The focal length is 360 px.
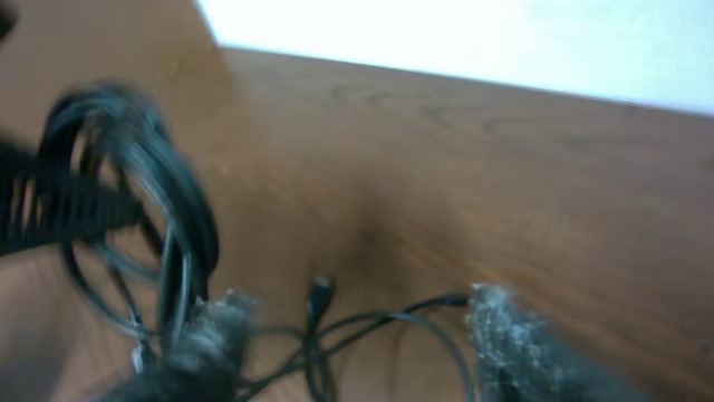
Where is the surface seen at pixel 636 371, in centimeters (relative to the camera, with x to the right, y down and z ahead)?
(21.4, 13.0, 27.1)

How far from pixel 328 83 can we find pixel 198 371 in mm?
672

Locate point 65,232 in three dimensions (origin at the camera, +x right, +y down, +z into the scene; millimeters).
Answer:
(-126, 15, 157)

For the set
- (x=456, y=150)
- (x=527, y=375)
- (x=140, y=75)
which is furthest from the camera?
(x=140, y=75)

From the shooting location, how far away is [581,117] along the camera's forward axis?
46.9 centimetres

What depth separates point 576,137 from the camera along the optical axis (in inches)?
17.61

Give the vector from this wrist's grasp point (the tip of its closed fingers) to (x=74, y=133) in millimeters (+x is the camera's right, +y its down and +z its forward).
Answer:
(-126, -65, 67)

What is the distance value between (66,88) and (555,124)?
0.93 meters

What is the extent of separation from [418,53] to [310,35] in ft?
0.83

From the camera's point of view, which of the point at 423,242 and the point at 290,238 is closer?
the point at 423,242

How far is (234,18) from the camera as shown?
86.1 centimetres

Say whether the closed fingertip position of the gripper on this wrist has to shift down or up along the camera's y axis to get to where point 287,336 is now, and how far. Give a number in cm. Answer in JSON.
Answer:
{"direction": "down", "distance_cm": 10.0}

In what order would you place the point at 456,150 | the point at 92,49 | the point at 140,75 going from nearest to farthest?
1. the point at 456,150
2. the point at 92,49
3. the point at 140,75

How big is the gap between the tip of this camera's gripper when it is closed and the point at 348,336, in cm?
26.3

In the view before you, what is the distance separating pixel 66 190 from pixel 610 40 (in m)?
0.55

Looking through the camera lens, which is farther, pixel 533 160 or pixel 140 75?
pixel 140 75

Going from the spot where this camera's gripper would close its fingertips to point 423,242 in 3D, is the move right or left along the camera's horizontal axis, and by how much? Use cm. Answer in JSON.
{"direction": "right", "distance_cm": 7.6}

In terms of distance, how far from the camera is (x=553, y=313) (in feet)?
1.03

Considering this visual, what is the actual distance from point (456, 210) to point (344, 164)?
0.18 m

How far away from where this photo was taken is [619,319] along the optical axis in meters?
0.30

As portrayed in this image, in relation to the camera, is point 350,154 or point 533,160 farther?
point 350,154

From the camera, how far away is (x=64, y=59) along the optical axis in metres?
0.75

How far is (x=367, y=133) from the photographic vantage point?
55.0 centimetres

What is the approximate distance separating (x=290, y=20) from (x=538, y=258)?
2.171 feet

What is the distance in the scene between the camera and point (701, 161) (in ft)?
1.26

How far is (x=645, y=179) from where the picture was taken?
385 millimetres

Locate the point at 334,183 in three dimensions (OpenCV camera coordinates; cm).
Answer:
(-2.6, -2.1, 49.0)
